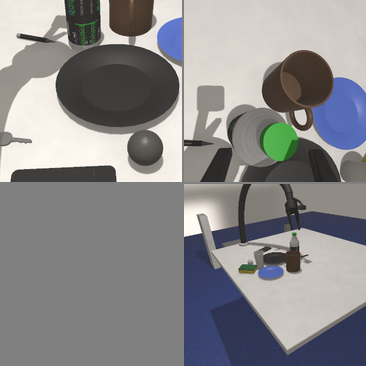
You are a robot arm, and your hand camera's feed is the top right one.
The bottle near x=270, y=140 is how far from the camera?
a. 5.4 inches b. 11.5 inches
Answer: a.
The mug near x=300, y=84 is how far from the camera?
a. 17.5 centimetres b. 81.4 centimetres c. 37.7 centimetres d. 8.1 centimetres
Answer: c.
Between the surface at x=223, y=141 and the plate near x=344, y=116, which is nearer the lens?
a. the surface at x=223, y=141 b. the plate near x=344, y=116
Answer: a.
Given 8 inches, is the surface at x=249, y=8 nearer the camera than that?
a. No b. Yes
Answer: a.
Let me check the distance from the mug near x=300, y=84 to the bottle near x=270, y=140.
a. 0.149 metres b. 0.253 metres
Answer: b.
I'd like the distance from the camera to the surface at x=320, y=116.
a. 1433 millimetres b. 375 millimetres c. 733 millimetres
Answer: b.
